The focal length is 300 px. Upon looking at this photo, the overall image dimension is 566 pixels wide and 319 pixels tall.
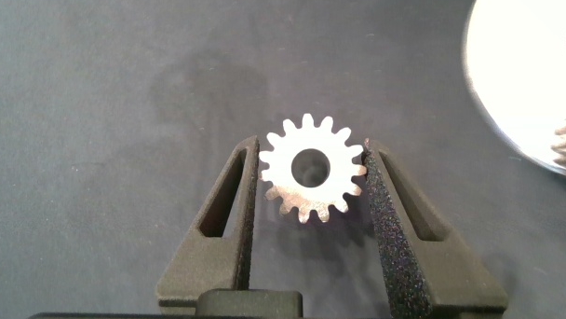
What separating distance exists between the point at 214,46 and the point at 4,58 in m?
0.135

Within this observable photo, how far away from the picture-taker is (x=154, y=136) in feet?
0.571

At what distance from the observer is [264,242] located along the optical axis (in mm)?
163

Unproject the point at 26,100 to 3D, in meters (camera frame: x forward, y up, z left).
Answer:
(0.184, 0.036, 0.157)

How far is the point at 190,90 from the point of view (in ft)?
0.573

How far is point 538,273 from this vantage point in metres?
0.150

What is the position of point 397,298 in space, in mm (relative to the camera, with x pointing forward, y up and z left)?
(84, -39, -32)

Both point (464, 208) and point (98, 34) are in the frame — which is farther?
point (98, 34)

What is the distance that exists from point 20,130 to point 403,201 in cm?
21.8

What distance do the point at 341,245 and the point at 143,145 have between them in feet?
0.408

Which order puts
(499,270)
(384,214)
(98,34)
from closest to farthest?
(384,214) < (499,270) < (98,34)

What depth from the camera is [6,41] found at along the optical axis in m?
0.189

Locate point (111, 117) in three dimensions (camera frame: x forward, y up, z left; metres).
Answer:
(0.178, 0.025, 0.101)

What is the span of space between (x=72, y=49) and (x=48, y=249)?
4.72 inches

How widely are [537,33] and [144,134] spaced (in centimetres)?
21.9

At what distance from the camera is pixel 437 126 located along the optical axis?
0.527ft

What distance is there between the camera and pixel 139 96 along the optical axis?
0.177 meters

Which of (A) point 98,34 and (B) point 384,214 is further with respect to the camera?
(A) point 98,34

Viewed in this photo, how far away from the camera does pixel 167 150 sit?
0.173m

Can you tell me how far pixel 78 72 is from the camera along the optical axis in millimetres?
182

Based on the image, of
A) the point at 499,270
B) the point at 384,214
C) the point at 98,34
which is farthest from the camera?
the point at 98,34

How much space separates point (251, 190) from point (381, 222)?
43mm

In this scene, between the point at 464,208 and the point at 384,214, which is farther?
the point at 464,208
